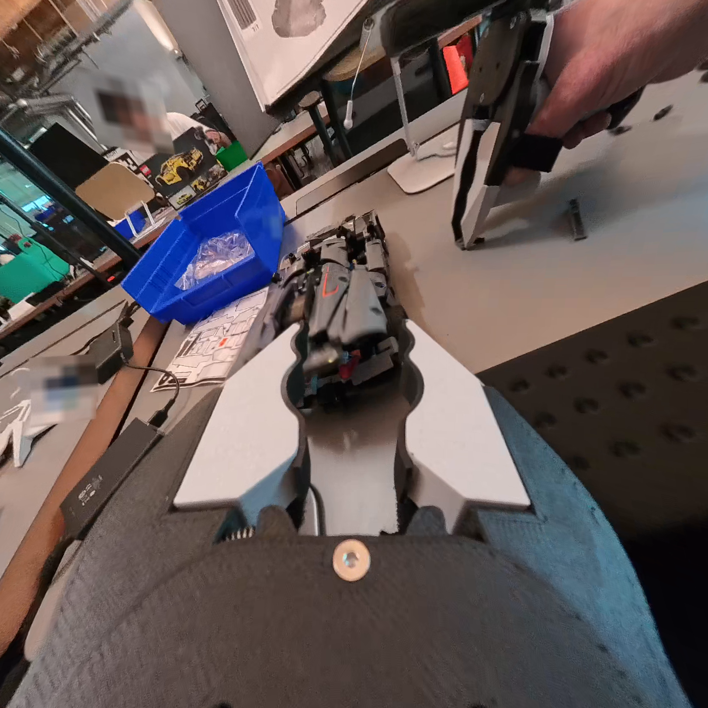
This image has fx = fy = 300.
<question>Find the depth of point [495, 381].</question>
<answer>18.1 cm.</answer>
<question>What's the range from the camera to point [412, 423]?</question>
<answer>8.0 cm.</answer>
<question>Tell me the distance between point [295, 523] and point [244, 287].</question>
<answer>35.3 cm.</answer>
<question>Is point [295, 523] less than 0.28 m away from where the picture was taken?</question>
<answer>Yes.</answer>
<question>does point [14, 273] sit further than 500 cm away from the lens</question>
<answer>No.</answer>
